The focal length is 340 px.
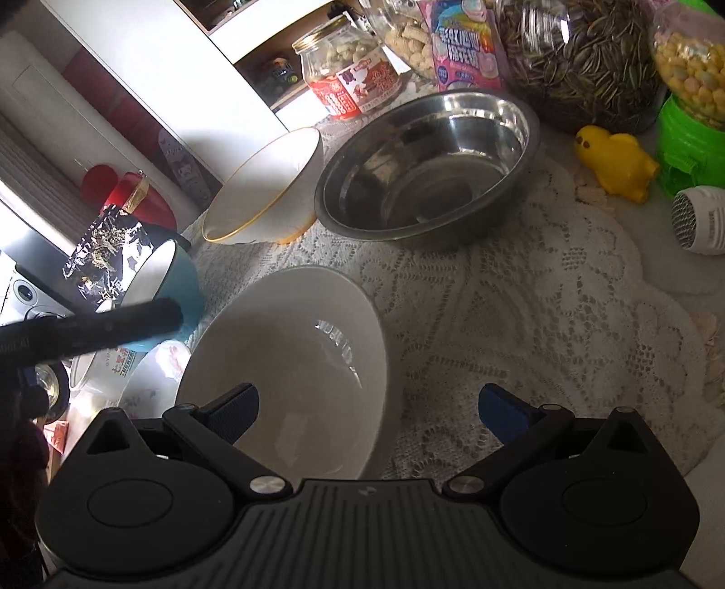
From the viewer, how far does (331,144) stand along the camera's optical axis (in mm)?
421

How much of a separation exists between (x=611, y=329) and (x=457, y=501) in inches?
5.46

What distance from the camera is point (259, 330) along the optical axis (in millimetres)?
225

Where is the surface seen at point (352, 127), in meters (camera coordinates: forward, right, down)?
(0.419, -0.021, -0.246)

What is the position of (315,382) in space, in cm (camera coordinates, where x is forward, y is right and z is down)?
(22.0, -3.5, 5.1)

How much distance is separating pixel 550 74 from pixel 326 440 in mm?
301

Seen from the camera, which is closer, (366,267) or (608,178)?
(608,178)

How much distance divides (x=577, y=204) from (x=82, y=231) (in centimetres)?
174.8

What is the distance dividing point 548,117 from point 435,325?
207 millimetres

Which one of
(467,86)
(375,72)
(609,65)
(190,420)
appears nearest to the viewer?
(190,420)

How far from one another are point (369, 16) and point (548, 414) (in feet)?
1.58

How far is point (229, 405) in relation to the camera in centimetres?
10.0

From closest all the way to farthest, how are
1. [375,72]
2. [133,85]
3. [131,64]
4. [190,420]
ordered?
[190,420] → [375,72] → [131,64] → [133,85]

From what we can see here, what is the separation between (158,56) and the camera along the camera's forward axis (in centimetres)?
99.6

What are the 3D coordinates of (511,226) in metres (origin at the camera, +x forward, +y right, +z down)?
(0.213, 0.099, -0.055)

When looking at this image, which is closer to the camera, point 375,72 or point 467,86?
point 467,86

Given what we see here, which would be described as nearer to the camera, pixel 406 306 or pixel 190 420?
pixel 190 420

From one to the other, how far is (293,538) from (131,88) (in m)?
1.84

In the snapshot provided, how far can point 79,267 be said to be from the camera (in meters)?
0.41

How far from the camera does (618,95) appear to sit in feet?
0.51

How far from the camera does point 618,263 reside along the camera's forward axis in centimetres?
15.2

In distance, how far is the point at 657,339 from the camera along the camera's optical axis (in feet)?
0.40

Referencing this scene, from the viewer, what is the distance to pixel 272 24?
1.08 m
